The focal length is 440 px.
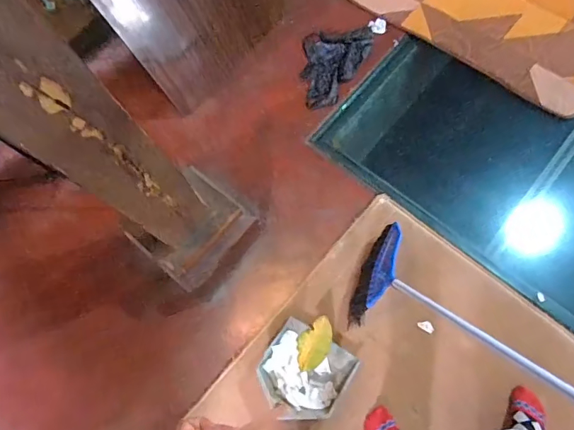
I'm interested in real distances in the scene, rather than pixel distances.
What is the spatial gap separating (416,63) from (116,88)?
1.071 metres

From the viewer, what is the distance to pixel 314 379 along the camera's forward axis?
126.3 cm

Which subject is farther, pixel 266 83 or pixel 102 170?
pixel 266 83

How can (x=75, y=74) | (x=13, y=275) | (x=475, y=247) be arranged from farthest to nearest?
(x=13, y=275) > (x=475, y=247) > (x=75, y=74)

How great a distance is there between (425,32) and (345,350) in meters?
1.164

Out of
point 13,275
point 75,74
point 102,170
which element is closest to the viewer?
point 75,74

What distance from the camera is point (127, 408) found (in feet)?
4.433

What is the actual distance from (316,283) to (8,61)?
0.974 metres

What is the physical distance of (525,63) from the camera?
1505 mm

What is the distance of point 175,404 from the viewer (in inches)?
52.53

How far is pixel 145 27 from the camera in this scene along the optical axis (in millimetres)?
1392

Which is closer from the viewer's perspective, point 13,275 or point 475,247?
point 475,247

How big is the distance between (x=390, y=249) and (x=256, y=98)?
0.764 meters

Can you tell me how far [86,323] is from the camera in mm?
1462

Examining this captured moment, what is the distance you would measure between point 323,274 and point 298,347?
229mm

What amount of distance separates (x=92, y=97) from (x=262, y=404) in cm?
94.5

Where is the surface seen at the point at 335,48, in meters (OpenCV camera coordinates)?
(0.176, -0.606, 1.597)

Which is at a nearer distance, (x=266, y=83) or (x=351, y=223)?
(x=351, y=223)

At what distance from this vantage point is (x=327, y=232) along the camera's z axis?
1402 millimetres

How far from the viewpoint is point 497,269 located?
1311 mm

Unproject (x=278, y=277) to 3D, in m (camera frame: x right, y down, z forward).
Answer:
(-0.024, 0.194, 1.374)

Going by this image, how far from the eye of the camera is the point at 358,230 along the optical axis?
1389 millimetres

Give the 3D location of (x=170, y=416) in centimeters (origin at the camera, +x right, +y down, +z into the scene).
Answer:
(-33.9, 59.3, 133.3)
